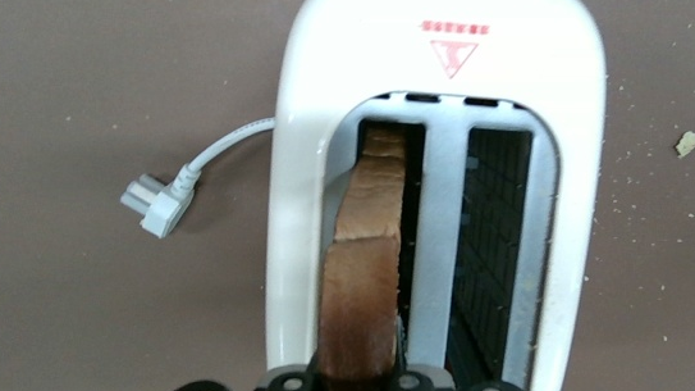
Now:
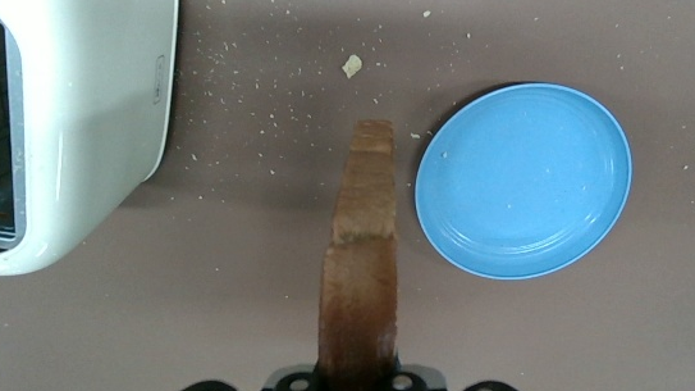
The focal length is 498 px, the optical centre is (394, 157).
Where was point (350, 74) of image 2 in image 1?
[683, 154]
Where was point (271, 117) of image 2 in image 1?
hidden
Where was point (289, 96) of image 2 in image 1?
[614, 185]
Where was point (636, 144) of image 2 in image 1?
out of view
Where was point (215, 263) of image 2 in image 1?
out of view
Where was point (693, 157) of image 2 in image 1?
out of view
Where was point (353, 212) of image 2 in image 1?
moved
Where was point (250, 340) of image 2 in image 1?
out of view
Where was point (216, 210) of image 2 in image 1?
hidden
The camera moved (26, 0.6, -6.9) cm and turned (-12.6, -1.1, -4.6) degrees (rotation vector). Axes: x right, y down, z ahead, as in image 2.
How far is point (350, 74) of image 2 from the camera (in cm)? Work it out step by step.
Same point in image 1: (683, 154)
Lens distortion: small
Corrected for the turn = (683, 154) rotated by (12.6, 1.1, 4.6) degrees = (706, 67)
Shift in x = 706 - 350 = 356 px
Pixels from centre = 706 - 394 = 312 px
Depth = (focal length · move right - pixels from centre · move ahead) / shift = (498 · 26 - 312 · (-6.9)) / 356 = (12948 - (-2152.8)) / 356 = 15100.8 / 356 = 42.4 cm
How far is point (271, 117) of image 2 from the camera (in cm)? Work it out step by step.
Same point in image 1: hidden, so can't triangulate
Depth ≈ 43.4 cm
